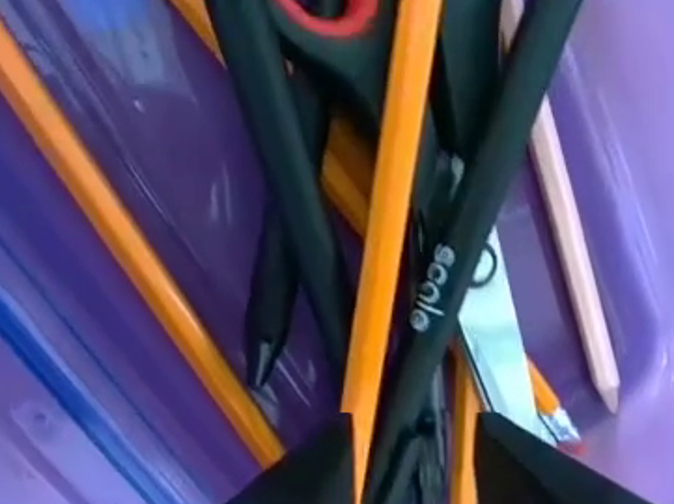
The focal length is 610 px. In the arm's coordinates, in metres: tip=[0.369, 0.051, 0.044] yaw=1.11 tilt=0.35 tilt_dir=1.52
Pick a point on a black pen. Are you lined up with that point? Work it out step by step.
Black pen: pixel (422, 320)
Spot straight below the gripper: (384, 407)
Offset right in the image ≈ 0.006 m
Offset up in the image ≈ 0.019 m
Image right, in the arm's axes = (cos(yaw), sin(yaw)) = (cos(1.11), sin(1.11)) = (0.445, 0.896)
Image up, in the arm's axes = (-sin(yaw), cos(yaw)) = (-0.896, 0.445)
Move = offset right × image right + offset up × image up = 0.006 × (0.445, 0.896) + 0.019 × (-0.896, 0.445) = (-0.014, 0.014) m
Goal = tip + move = (0.369, 0.051) + (-0.014, 0.014) = (0.355, 0.065) m
Distance to move = √((-0.014)² + 0.014²) = 0.01980 m
Lined up (within 0.02 m)? 0.01980 < 0.02, so yes
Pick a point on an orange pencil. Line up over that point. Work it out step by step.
Orange pencil: pixel (391, 202)
Spot straight below the gripper: (384, 407)
Offset right in the image ≈ -0.003 m
Offset up in the image ≈ 0.042 m
Image right, in the arm's axes = (cos(yaw), sin(yaw)) = (cos(1.11), sin(1.11)) = (0.445, 0.896)
Image up, in the arm's axes = (-sin(yaw), cos(yaw)) = (-0.896, 0.445)
Move = offset right × image right + offset up × image up = -0.003 × (0.445, 0.896) + 0.042 × (-0.896, 0.445) = (-0.039, 0.016) m
Goal = tip + move = (0.369, 0.051) + (-0.039, 0.016) = (0.330, 0.067) m
Distance to move = √((-0.039)² + 0.016²) = 0.042 m
Already lined up (within 0.02 m)? 0.042 ≥ 0.02, so no
